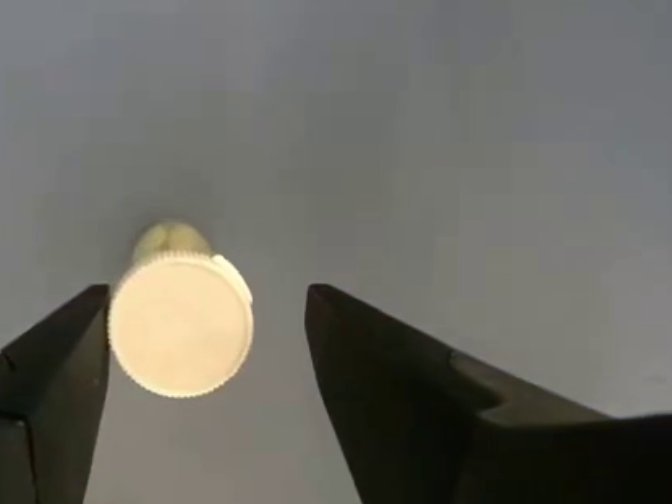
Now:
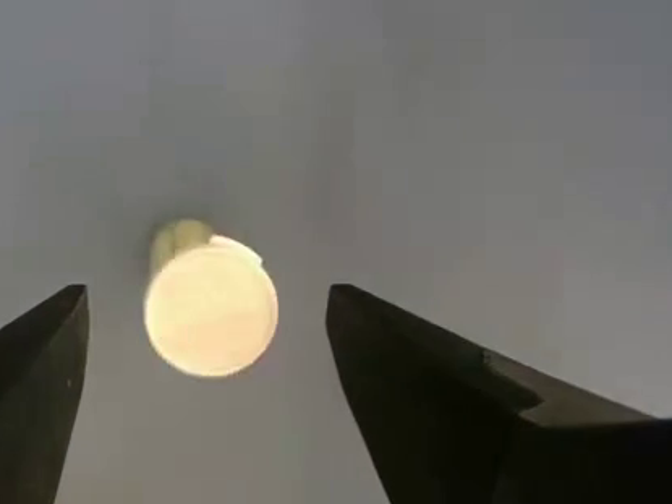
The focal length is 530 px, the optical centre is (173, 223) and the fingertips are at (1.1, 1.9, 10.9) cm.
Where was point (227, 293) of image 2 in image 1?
[198, 305]
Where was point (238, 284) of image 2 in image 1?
[210, 295]
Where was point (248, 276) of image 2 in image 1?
[221, 287]
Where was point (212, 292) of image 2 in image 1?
[183, 304]
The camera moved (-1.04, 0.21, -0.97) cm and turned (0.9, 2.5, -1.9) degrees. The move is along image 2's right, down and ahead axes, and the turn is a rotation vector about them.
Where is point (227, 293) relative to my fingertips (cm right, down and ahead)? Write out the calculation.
Same point in image 1: (198, 305)
Lens distortion: small
Corrected for the turn = (198, 305) rotated by (-0.9, -2.5, 1.9) degrees = (172, 314)
Parallax in x = 172 - 227 = -55 px
Pixels from centre = 172 - 173 = -1 px
Depth = (focal length * move right - pixels from centre * move ahead) / parallax = (530 * (-1.04) - (-1) * (-0.97)) / (-55) = (-551.2 - 0.97) / (-55) = -552.17 / (-55) = 10.0 cm
Right of the camera = (x - centre x) * depth / focal length = (227 - 173) * 10.0 / 530 = 1.0 cm
Down from the camera = (y - centre y) * depth / focal length = (293 - 223) * 10.0 / 530 = 1.3 cm
Offset = (right, down, depth) - fingertips = (1.0, 1.3, 10.0) - (1.1, 1.9, 10.9) = (-0.1, -0.6, -0.9) cm
If I closed now, would that point be between the fingertips? yes
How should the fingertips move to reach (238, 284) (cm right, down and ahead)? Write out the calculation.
Same point in image 1: (210, 295)
Lens distortion: small
Corrected for the turn = (210, 295) rotated by (-0.9, -2.5, 1.9) degrees = (184, 304)
Parallax in x = 184 - 238 = -54 px
Pixels from centre = 184 - 173 = 11 px
Depth = (focal length * move right - pixels from centre * move ahead) / parallax = (530 * (-1.04) - 11 * (-0.97)) / (-54) = (-551.2 - (-10.67)) / (-54) = -540.53 / (-54) = 10.0 cm
Right of the camera = (x - centre x) * depth / focal length = (238 - 173) * 10.0 / 530 = 1.2 cm
Down from the camera = (y - centre y) * depth / focal length = (284 - 223) * 10.0 / 530 = 1.2 cm
Offset = (right, down, depth) - fingertips = (1.2, 1.2, 10.0) - (1.1, 1.9, 10.9) = (0.1, -0.7, -0.9) cm
If I closed now, would that point be between the fingertips? yes
